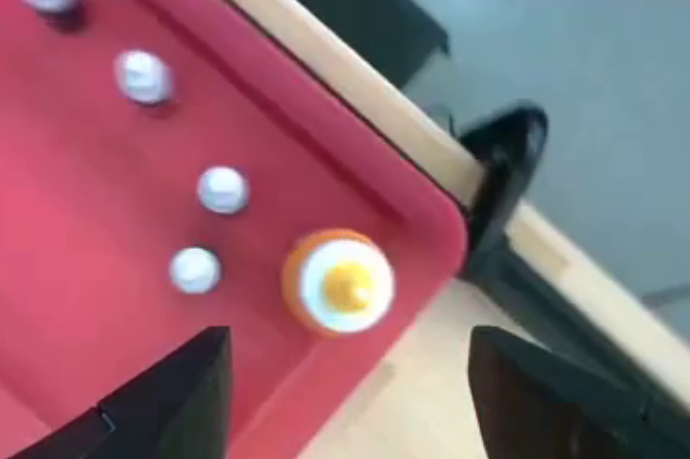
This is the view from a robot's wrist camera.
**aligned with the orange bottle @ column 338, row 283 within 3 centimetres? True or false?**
true

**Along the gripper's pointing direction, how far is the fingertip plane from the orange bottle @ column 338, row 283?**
Roughly 6.7 centimetres ahead of the tips.

